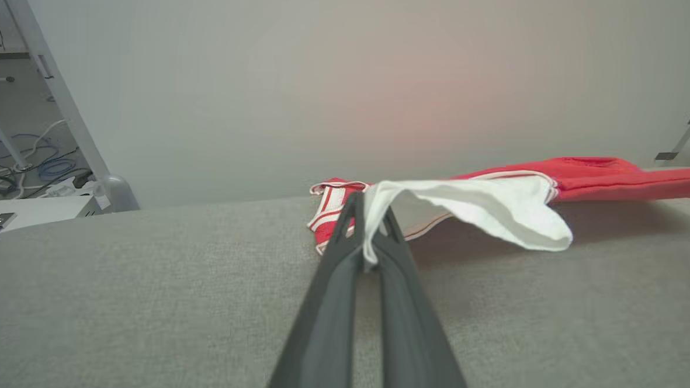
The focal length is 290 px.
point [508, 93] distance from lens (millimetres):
473
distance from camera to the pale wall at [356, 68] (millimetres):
431
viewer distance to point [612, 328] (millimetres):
189
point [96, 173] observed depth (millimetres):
521
